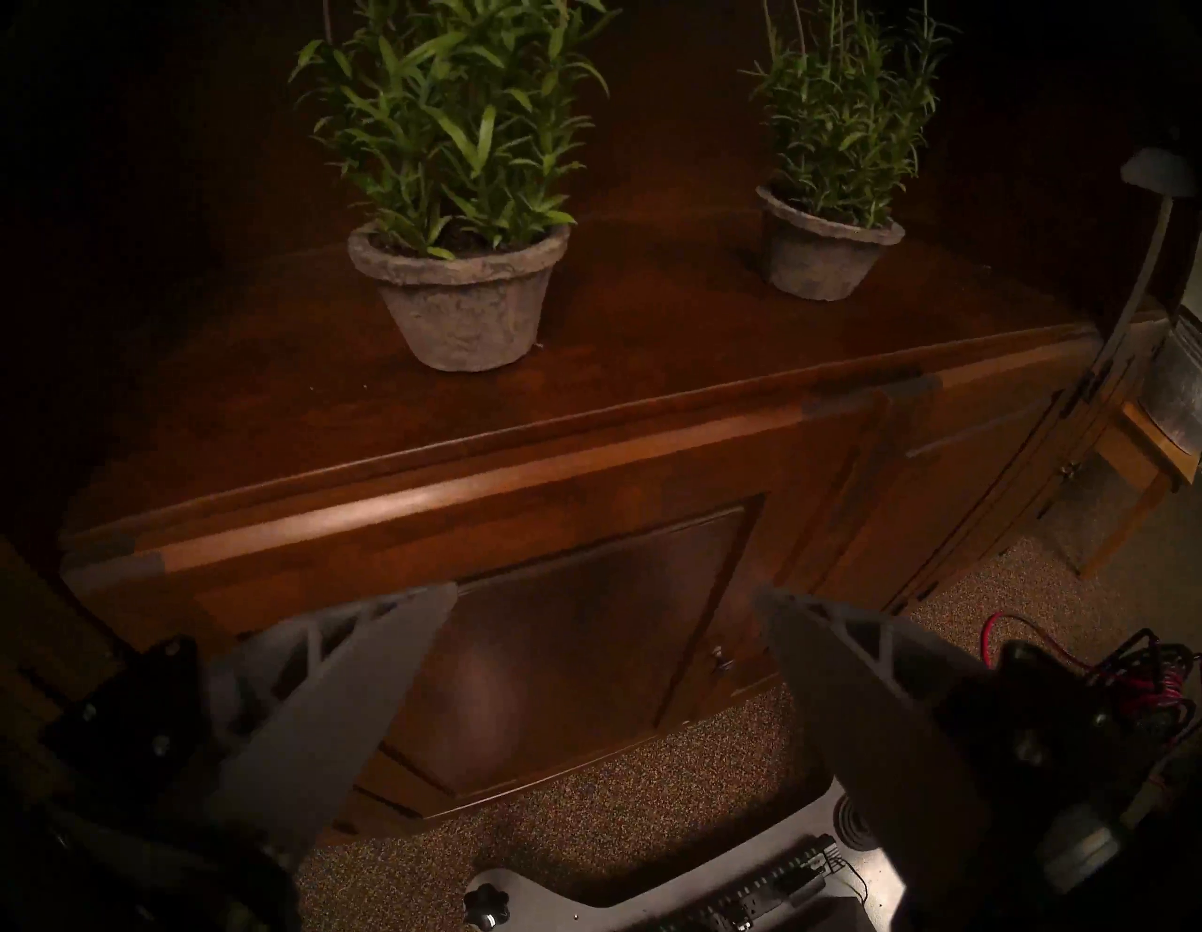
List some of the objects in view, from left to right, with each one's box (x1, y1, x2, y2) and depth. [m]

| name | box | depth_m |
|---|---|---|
| potted green plant | [292, 0, 616, 371] | 0.140 |
| wooden cabinet | [383, 505, 750, 803] | 0.332 |
| potted green plant | [749, 0, 949, 300] | 0.211 |
| wooden cabinet | [786, 337, 1101, 610] | 0.322 |

